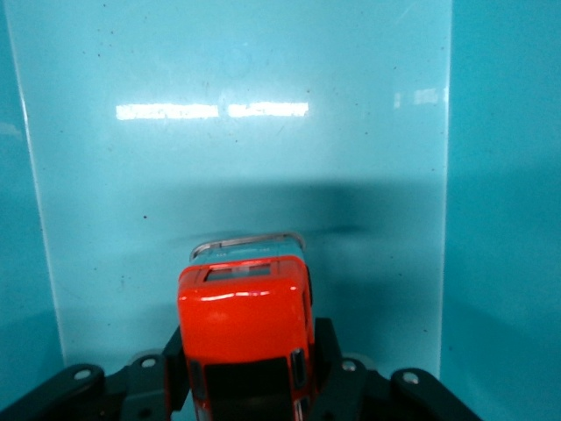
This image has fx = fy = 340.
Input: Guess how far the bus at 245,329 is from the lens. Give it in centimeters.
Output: ~11.9 cm
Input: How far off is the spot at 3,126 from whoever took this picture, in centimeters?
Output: ~16.3 cm
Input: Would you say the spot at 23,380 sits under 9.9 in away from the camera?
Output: yes
